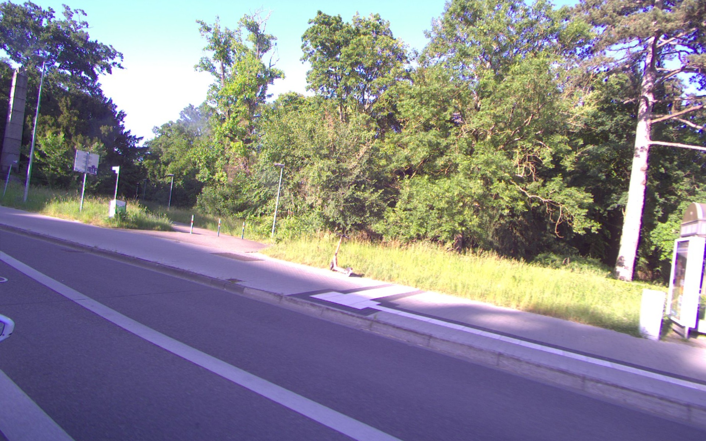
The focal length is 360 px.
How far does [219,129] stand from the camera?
34.0m

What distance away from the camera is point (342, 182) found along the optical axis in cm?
2047

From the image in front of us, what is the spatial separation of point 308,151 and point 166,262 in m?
12.6

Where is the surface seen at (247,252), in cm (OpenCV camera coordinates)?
(-421, 83, 1429)

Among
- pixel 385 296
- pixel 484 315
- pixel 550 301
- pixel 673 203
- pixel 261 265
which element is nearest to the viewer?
pixel 484 315

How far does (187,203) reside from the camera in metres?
46.4

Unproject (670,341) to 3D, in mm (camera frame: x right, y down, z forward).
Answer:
(6558, 2224, 7540)

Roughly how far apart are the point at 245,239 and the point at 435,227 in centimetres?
1119

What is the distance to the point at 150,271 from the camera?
8.84m

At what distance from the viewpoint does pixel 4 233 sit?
1178cm

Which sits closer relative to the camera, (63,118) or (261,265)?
(261,265)

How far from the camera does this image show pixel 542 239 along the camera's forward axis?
101ft

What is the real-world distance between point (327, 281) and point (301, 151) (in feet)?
40.2

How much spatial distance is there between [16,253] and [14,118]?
37.0m

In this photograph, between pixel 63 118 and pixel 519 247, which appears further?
pixel 63 118

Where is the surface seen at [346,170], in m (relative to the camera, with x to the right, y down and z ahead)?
(-0.45, -3.34, 20.99)

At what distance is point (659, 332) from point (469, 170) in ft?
44.6

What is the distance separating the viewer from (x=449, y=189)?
60.3 ft

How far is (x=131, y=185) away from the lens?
42.5 meters

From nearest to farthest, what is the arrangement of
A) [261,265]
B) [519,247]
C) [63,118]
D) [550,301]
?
[550,301]
[261,265]
[519,247]
[63,118]

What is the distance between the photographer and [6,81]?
122 ft

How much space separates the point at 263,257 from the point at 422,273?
587 centimetres

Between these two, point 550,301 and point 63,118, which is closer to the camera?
point 550,301
